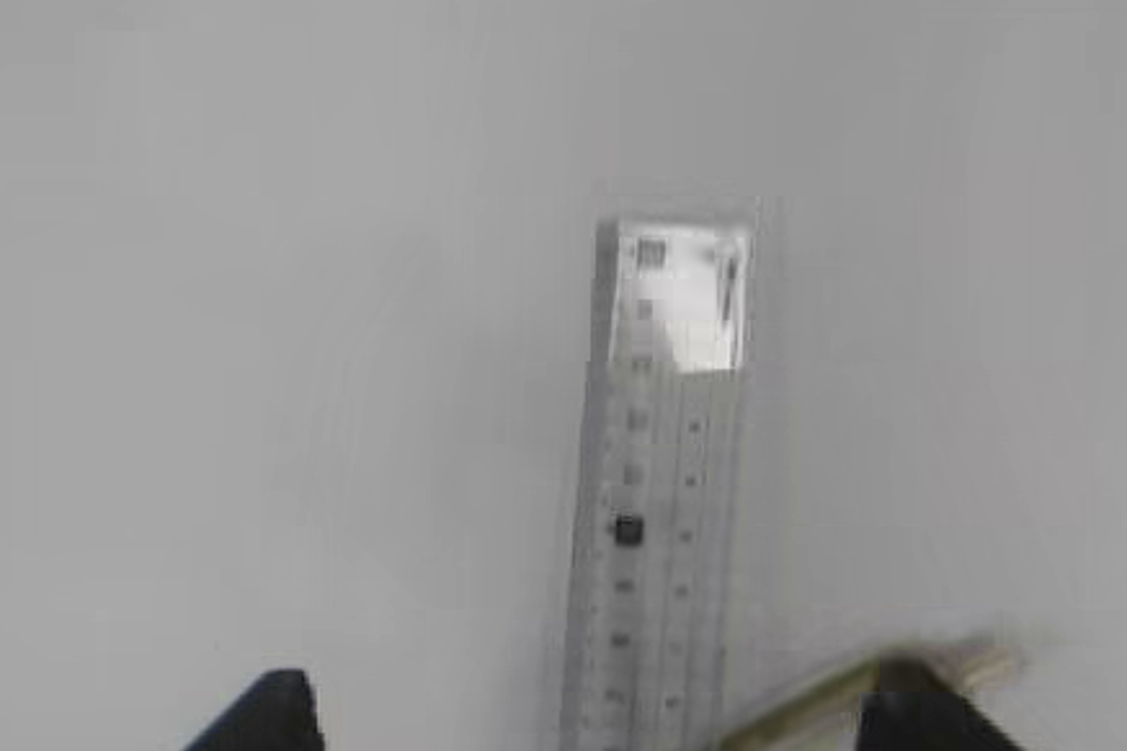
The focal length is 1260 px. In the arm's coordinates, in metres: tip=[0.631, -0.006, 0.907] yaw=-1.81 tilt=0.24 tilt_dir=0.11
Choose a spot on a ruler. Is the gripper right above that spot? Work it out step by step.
Ruler: pixel (669, 310)
Where the gripper would land: (624, 446)
Gap right in the image: about 0.008 m
Gap up in the image: about 0.026 m
Image right, in the arm's axes = (cos(yaw), sin(yaw)) = (cos(-1.81), sin(-1.81)) = (-0.237, -0.972)
Image up, in the arm's axes = (-sin(yaw), cos(yaw)) = (0.972, -0.237)
Move = gap right * image right + gap up * image up = 0.008 * (-0.237, -0.972) + 0.026 * (0.972, -0.237) = (0.023, -0.014) m
Target = tip + move = (0.631, -0.006) + (0.023, -0.014) = (0.654, -0.020) m
Length of the move = sqrt(0.023^2 + (-0.014)^2) = 0.027 m
Lined up (within 0.02 m)? 0.027 >= 0.02, so no
